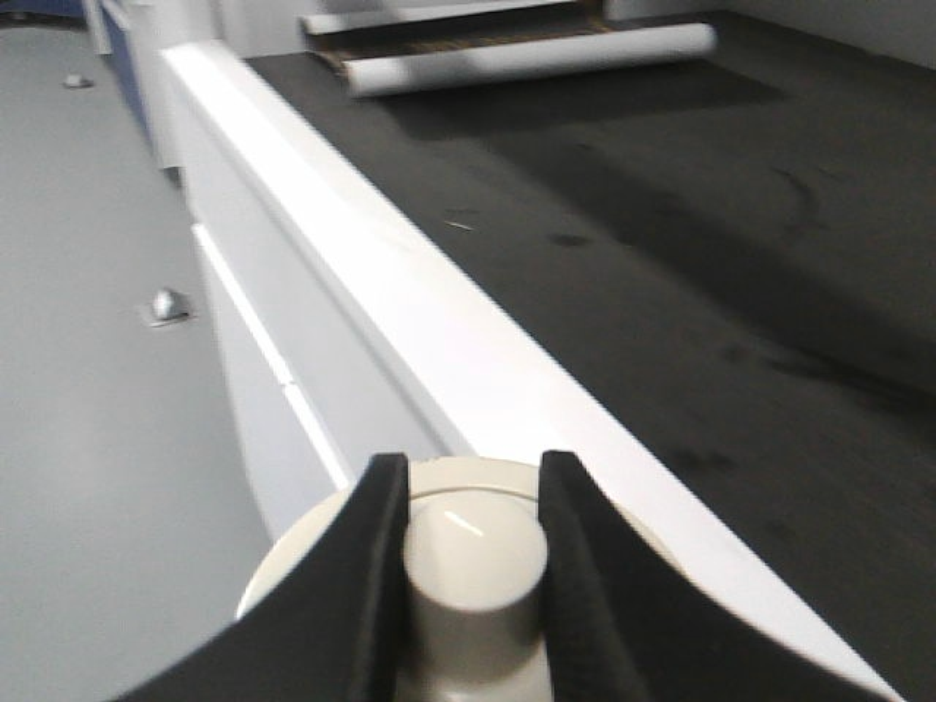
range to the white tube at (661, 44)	793 mm
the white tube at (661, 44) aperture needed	36 mm
